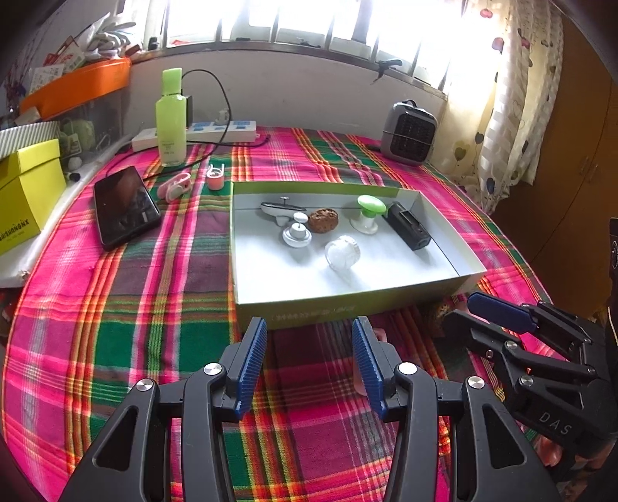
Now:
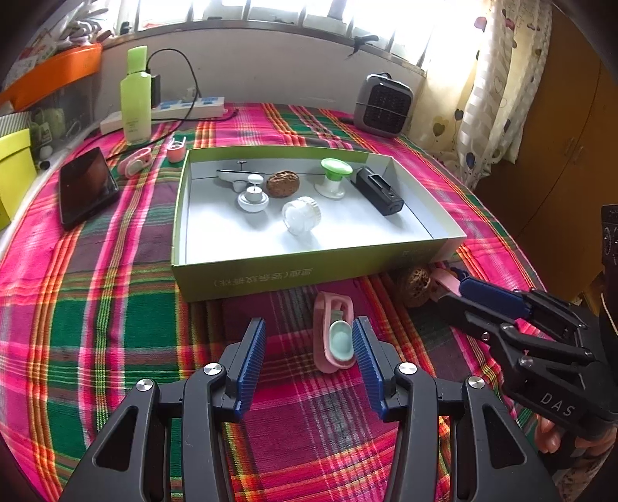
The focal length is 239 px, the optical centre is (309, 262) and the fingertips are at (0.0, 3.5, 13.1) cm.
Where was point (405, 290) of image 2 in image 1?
[432, 323]
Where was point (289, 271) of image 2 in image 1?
[336, 308]
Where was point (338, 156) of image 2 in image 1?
[372, 193]
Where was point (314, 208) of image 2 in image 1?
[355, 248]
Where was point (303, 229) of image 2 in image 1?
[344, 266]
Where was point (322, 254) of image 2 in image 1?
[366, 294]
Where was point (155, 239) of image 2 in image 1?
[204, 269]
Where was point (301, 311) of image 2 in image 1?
[343, 341]
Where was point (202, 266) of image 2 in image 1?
[264, 304]
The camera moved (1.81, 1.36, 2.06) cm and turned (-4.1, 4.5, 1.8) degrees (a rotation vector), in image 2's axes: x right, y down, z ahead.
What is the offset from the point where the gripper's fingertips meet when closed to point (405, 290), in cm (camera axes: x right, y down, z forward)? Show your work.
Match in image 1: (432, 323)
Lens distortion: too large to triangulate
Estimated depth: about 15.4 cm
Right of the camera: about 6.6 cm
Down from the camera: about 1.9 cm
From the fingertips = (right, down, depth) - fingertips = (6.6, 1.9, 15.4) - (0.0, 3.5, 13.1) = (6.6, -1.6, 2.3) cm
Between the fingers? no
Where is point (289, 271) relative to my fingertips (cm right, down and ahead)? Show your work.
Match in image 1: (336, 308)
Lens distortion: small
With the camera's turn undone = (336, 308) rotated by (4.1, -4.5, -1.8) degrees = (318, 290)
Parallax in x = 318 - 289 = 29 px
Pixels from centre = 318 - 309 = 9 px
Depth = (focal length * move right - pixels from centre * move ahead) / parallax = (239 * 1.81 - 9 * 2.06) / 29 = (432.59 - 18.54) / 29 = 414.05 / 29 = 14.3 cm
Right of the camera = (x - centre x) * depth / focal length = (289 - 309) * 14.3 / 239 = -1.2 cm
Down from the camera = (y - centre y) * depth / focal length = (271 - 262) * 14.3 / 239 = 0.5 cm
From the fingertips = (right, down, depth) - fingertips = (-1.2, 0.5, 14.3) - (0.0, 3.5, 13.1) = (-1.2, -3.0, 1.2) cm
Between the fingers? no
